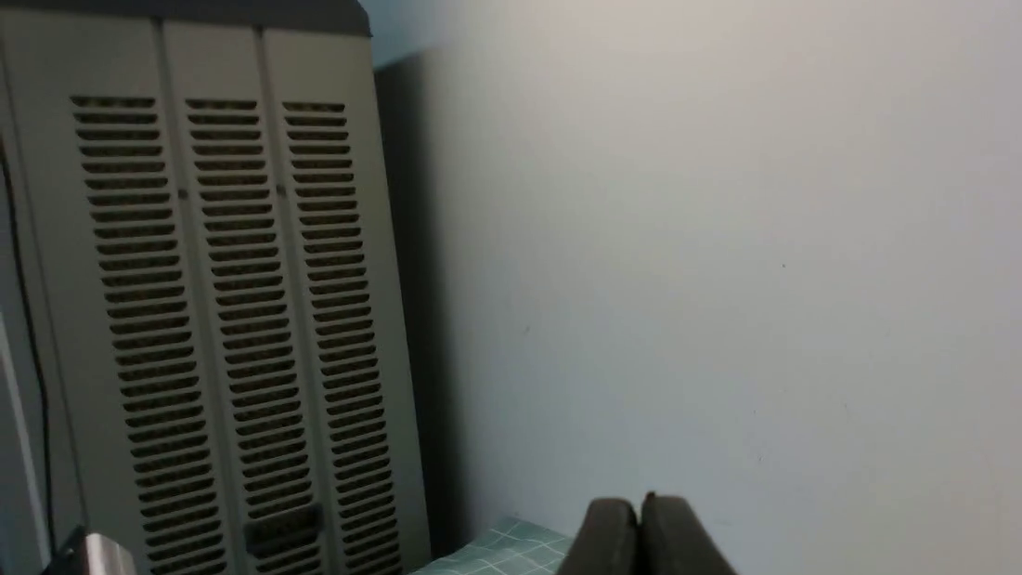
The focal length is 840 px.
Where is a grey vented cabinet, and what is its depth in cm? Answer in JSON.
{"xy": [214, 346], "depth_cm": 85.0}
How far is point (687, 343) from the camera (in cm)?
82.2
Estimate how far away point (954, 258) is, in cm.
62.1
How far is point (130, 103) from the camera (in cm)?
78.7
